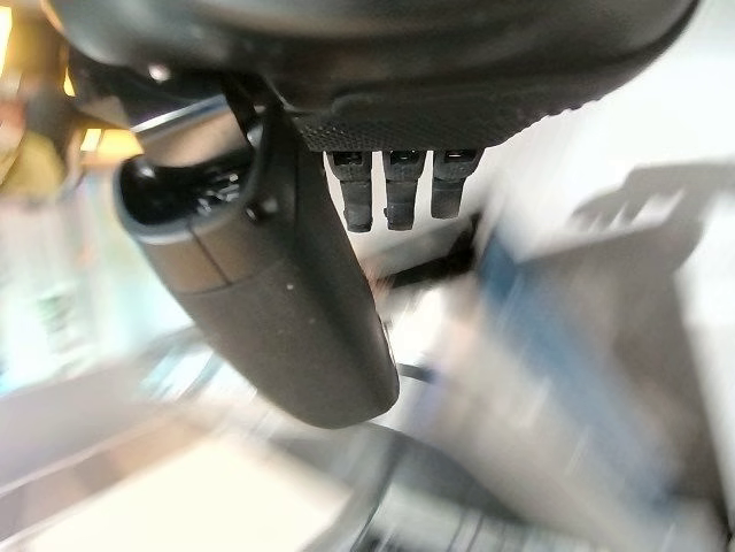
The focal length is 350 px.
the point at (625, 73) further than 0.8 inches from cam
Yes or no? Yes
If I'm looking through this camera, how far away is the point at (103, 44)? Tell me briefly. Its depth is about 1.7 inches.
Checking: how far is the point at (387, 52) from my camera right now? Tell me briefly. 1.8 inches from the camera.
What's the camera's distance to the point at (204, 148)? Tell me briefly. 2.1 inches.
